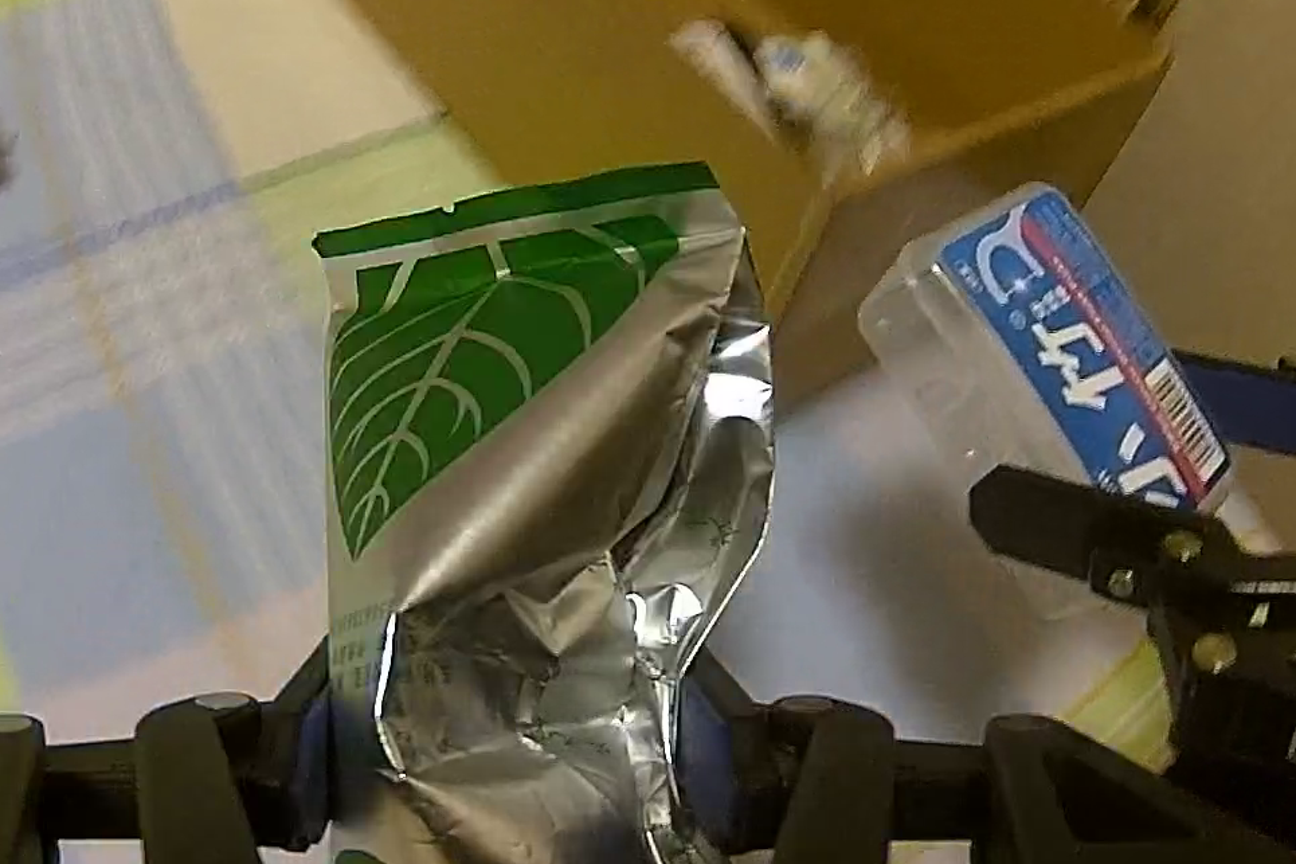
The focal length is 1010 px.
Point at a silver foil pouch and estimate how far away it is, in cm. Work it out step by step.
Location: (548, 364)
Edges: (330, 569), (751, 558)
Span in the image = sqrt((751 - 330)**2 + (569 - 558)**2) = 421 px
Physical span ~ 5.6 cm
Distance from the camera = focal length * physical span / span in the image = 1010 * 5.6 / 421 = 13.4 cm
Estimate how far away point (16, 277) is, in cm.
35.6
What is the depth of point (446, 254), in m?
0.146
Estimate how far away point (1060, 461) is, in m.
0.173
